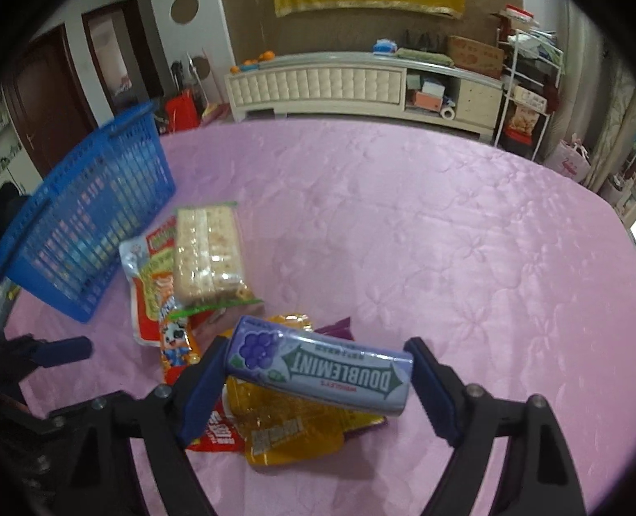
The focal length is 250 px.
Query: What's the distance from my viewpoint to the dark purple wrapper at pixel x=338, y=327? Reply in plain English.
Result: The dark purple wrapper at pixel x=338, y=327 sits 6.2in from the camera.
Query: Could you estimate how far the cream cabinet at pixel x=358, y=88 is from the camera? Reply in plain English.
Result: Along the camera's viewing axis, the cream cabinet at pixel x=358, y=88 is 45.8in out.
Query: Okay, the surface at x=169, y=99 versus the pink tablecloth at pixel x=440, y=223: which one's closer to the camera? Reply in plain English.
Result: Comparing the surface at x=169, y=99 with the pink tablecloth at pixel x=440, y=223, the nearer to the camera is the pink tablecloth at pixel x=440, y=223.
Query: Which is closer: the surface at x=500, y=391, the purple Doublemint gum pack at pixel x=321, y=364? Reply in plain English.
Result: For the surface at x=500, y=391 versus the purple Doublemint gum pack at pixel x=321, y=364, closer to the camera is the purple Doublemint gum pack at pixel x=321, y=364.
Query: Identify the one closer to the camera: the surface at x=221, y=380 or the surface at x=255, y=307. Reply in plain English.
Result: Of the surface at x=221, y=380 and the surface at x=255, y=307, the lower depth value goes to the surface at x=221, y=380.
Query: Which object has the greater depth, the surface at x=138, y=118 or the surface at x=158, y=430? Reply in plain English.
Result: Comparing how far the surface at x=138, y=118 and the surface at x=158, y=430 are from the camera, the farther is the surface at x=138, y=118.
